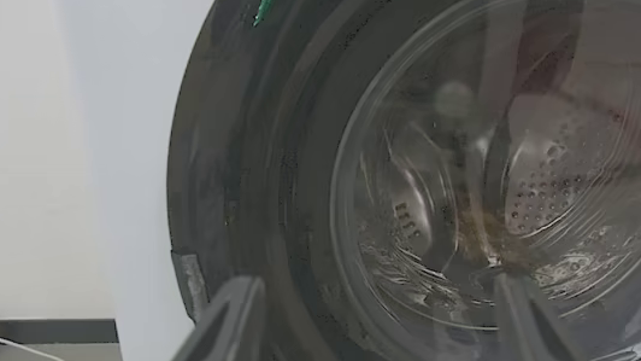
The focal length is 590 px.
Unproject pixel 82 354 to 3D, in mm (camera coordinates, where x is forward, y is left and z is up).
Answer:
(1147, 450, -331)

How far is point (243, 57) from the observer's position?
33.2 cm

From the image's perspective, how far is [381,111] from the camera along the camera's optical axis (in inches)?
15.17

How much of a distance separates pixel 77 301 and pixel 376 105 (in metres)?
0.959

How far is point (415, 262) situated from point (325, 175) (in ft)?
0.405

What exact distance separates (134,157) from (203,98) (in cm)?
7.9

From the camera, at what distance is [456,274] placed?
45.7 cm

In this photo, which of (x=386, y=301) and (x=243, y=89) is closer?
(x=243, y=89)

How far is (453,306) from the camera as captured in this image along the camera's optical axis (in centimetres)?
46.3

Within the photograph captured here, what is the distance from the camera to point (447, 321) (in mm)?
462

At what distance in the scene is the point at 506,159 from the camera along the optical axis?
1.389 ft

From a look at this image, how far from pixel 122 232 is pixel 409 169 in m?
0.197

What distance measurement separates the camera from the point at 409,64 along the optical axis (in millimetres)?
367

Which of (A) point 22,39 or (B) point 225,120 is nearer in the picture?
(B) point 225,120

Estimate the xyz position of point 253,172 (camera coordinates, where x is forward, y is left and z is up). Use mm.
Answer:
(355, 38, 4)

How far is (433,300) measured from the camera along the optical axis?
1.509ft
